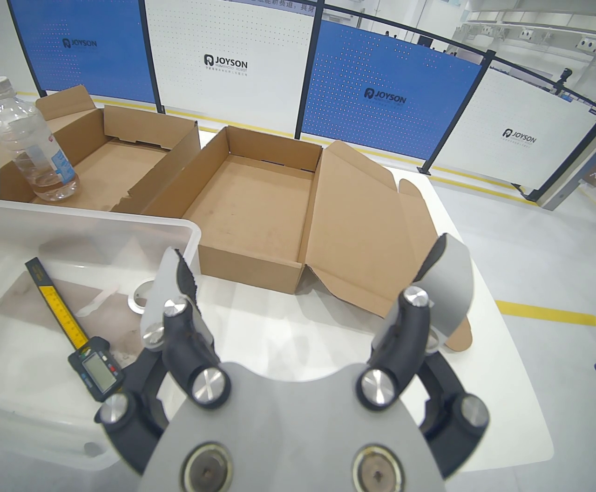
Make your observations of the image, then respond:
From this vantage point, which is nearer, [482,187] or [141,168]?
[141,168]

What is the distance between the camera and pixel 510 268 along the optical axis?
1507 millimetres

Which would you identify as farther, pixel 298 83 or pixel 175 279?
pixel 298 83

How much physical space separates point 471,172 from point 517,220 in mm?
712

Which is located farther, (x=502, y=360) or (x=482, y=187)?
(x=482, y=187)

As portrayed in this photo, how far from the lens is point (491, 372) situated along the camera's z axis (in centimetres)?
27.5

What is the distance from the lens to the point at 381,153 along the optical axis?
2.391 meters

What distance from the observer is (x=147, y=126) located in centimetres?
45.2

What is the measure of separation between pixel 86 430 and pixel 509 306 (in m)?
1.845

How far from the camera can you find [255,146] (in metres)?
0.484

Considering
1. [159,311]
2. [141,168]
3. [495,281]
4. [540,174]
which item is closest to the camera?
[159,311]

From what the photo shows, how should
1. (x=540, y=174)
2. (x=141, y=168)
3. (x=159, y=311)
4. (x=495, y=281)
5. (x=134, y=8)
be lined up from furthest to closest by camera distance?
(x=540, y=174) → (x=134, y=8) → (x=495, y=281) → (x=141, y=168) → (x=159, y=311)

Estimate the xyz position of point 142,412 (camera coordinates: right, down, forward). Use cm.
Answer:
(-4.7, 5.3, 6.2)

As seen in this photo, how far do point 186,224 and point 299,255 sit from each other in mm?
171

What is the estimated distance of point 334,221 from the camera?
0.330 m

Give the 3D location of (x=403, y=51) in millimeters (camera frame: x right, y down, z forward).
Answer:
(874, -1511, 1740)

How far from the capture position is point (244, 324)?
269 mm

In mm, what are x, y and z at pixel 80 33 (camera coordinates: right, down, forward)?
(-2044, -1908, 1808)

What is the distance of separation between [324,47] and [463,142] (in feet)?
5.301

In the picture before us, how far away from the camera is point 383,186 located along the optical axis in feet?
1.608

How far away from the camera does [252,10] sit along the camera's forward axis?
1667 millimetres

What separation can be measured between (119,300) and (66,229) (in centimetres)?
10.0

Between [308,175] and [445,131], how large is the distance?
2.327 metres
